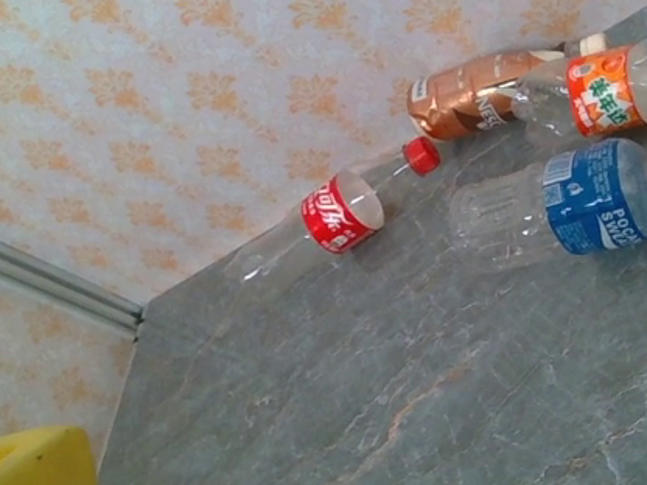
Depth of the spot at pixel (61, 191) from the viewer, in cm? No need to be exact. 73 cm
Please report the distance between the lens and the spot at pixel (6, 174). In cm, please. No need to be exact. 72 cm
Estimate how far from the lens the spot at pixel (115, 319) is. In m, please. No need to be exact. 0.91 m
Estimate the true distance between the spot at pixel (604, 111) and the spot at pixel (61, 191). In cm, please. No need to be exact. 60 cm
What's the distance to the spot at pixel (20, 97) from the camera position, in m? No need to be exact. 0.61 m
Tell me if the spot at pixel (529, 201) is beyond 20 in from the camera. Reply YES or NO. NO
